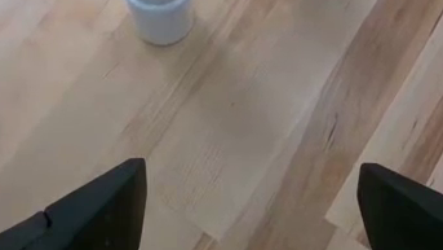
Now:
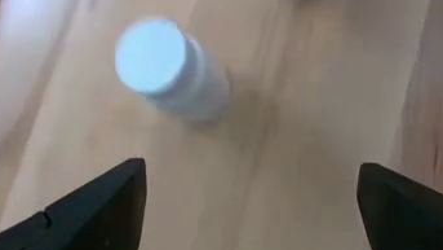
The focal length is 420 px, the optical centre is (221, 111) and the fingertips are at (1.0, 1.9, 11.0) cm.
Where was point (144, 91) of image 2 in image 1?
out of view
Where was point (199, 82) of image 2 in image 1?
[178, 2]
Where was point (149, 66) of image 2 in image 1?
out of view
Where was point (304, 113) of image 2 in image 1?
[245, 67]
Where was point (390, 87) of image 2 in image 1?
[317, 71]
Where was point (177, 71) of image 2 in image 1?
out of view
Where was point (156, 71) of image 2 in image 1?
out of view
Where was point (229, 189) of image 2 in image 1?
[161, 107]
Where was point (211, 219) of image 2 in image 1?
[137, 126]
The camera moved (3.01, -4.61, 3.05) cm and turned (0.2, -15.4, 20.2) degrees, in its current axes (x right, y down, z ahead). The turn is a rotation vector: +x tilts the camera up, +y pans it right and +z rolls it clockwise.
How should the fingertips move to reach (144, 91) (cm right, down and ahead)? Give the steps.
Same point in image 1: out of view, so can't triangulate
Depth ≈ 18.6 cm
Right of the camera = (x - centre x) × depth / focal length = (144 - 221) × 18.6 / 420 = -3.4 cm
Down from the camera = (y - centre y) × depth / focal length = (91 - 111) × 18.6 / 420 = -0.9 cm
Offset = (right, down, depth) - fingertips = (-3.4, -0.9, 18.6) - (1.0, 1.9, 11.0) = (-4.4, -2.8, 7.6) cm
Between the fingers? no
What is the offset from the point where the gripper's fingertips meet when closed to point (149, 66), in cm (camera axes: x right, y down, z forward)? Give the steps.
Same point in image 1: out of view, so can't triangulate
Depth ≈ 18.7 cm
Right of the camera = (x - centre x) × depth / focal length = (149 - 221) × 18.7 / 420 = -3.2 cm
Down from the camera = (y - centre y) × depth / focal length = (66 - 111) × 18.7 / 420 = -2.0 cm
Offset = (right, down, depth) - fingertips = (-3.2, -2.0, 18.7) - (1.0, 1.9, 11.0) = (-4.2, -3.9, 7.7) cm
Between the fingers? no
